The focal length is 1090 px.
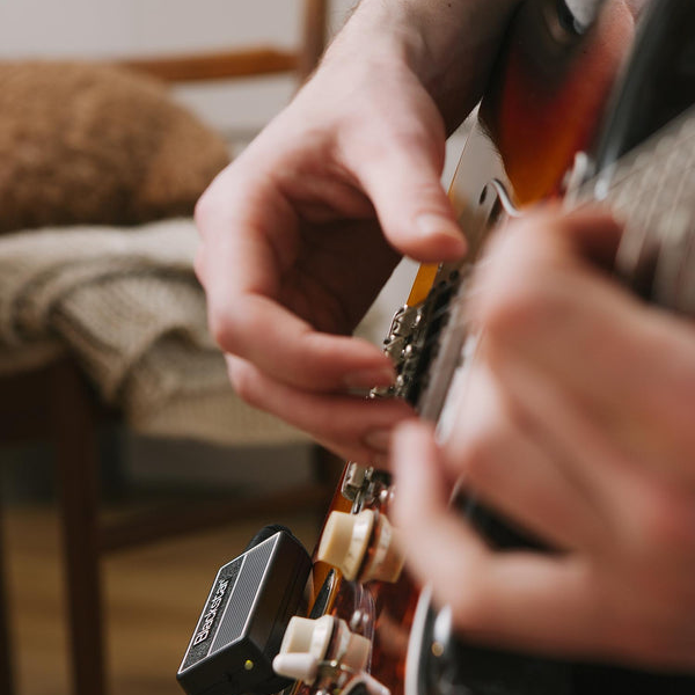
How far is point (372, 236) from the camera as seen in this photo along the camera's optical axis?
0.45 metres

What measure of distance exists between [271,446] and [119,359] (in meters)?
1.17

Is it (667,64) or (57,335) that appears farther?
(57,335)

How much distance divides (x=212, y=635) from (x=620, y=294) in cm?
25

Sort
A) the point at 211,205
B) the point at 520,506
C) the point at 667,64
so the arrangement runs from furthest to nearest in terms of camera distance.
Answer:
the point at 211,205
the point at 667,64
the point at 520,506

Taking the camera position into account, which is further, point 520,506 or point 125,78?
point 125,78

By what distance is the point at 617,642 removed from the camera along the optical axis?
8.5 inches

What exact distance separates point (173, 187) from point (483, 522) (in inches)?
40.8

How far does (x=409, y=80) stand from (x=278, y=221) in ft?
0.23

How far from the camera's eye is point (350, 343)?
1.12 ft

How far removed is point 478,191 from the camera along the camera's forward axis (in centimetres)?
42

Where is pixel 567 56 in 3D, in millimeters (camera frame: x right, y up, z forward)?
(79, 104, 390)

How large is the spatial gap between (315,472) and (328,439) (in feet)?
3.25

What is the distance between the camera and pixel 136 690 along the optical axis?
1.34 metres

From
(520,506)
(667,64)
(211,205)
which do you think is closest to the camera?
(520,506)

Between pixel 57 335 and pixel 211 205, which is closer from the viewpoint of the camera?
pixel 211 205

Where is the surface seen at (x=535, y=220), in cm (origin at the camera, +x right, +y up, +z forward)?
(4, 2, 21)

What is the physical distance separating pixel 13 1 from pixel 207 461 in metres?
0.99

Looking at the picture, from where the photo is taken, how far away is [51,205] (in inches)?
48.2

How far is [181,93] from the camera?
2.08 metres

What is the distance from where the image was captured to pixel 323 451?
1332 mm

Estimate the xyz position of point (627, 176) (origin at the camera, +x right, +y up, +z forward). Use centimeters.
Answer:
(7, 4, 26)

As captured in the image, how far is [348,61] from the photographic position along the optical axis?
1.36ft
